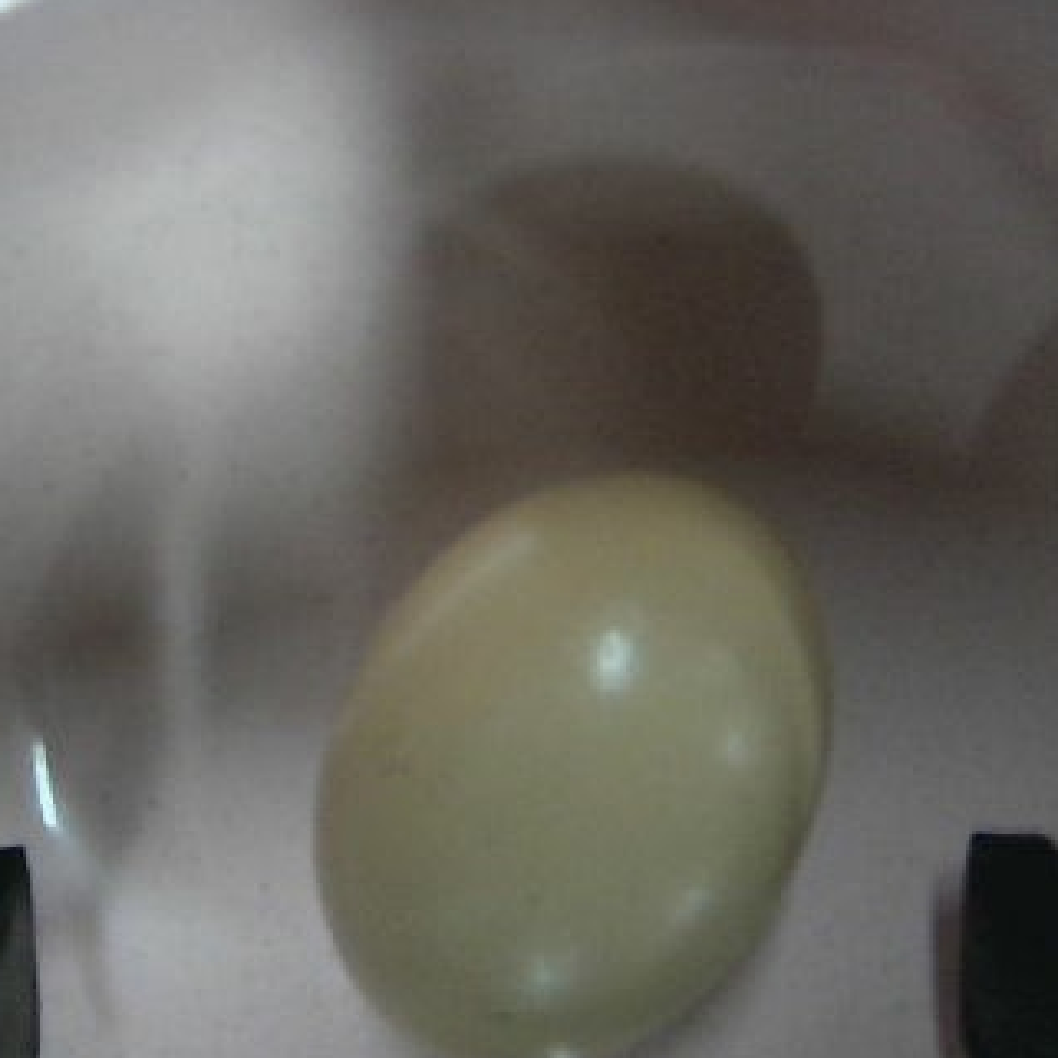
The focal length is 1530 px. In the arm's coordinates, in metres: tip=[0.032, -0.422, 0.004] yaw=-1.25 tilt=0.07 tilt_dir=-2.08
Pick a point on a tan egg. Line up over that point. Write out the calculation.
Tan egg: pixel (575, 759)
Spot straight below the gripper: (486, 883)
Error right in the picture ≈ 0.005 m
Error up in the picture ≈ 0.024 m
Picture right, in the arm's axes = (cos(yaw), sin(yaw)) = (cos(-1.25), sin(-1.25)) = (0.315, -0.949)
Picture up, in the arm's axes = (-sin(yaw), cos(yaw)) = (0.949, 0.315)
Move = error right × picture right + error up × picture up = 0.005 × (0.315, -0.949) + 0.024 × (0.949, 0.315) = (0.024, 0.003) m
Goal = tip + move = (0.032, -0.422) + (0.024, 0.003) = (0.056, -0.419) m
Distance to move = √(0.024² + 0.003²) = 0.024 m
Lined up before moving (within 0.02 m)? 0.024 ≥ 0.02, so no
